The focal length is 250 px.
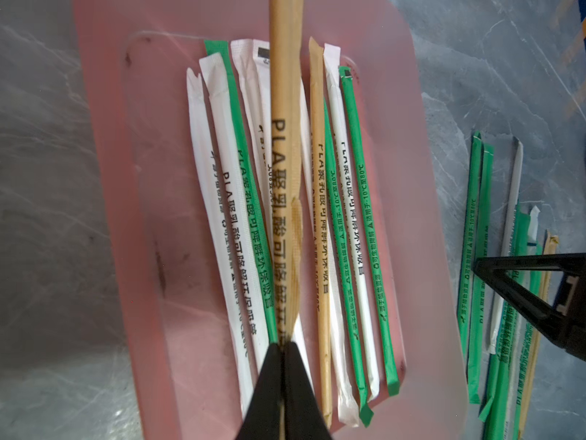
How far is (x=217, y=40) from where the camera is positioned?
14.3 centimetres

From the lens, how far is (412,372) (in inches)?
7.95

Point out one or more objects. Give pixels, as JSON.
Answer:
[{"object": "tan straw", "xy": [285, 125]}]

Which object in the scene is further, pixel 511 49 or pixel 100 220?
pixel 511 49

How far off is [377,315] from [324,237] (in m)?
0.078

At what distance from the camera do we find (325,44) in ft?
0.560

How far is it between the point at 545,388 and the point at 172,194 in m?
0.451

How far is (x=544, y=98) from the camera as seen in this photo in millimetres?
349

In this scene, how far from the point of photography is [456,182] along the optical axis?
0.251 metres

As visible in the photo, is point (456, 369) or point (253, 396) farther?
point (456, 369)

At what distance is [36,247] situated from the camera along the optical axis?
11.0 cm

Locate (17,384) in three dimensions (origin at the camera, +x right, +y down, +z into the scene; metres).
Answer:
(-0.121, 0.068, 0.105)

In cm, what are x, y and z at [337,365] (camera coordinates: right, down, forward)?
(3.0, 9.2, 16.9)

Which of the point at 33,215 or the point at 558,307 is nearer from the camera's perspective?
the point at 33,215

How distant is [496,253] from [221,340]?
11.66 inches

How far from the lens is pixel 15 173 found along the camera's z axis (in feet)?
0.353

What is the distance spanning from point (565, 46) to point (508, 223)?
333mm

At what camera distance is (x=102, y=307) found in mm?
119
